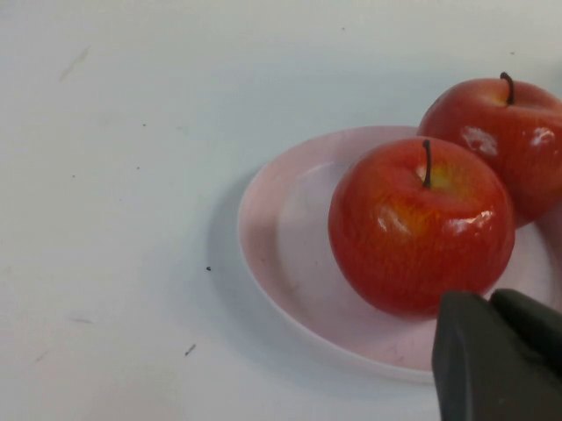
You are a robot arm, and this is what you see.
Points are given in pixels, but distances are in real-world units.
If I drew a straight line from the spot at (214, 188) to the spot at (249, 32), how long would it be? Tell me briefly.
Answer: Just about 0.231 meters.
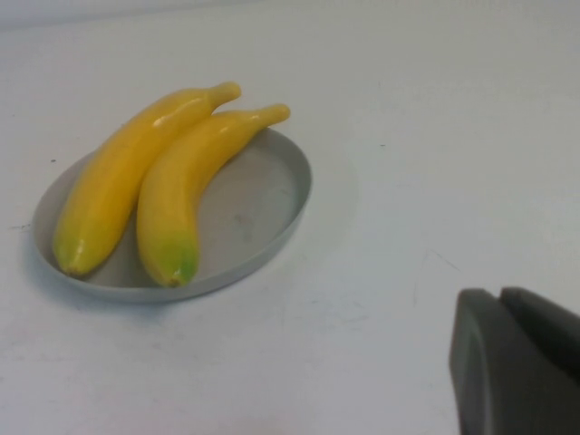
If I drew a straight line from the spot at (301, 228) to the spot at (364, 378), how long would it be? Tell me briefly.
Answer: Just about 0.126 meters.
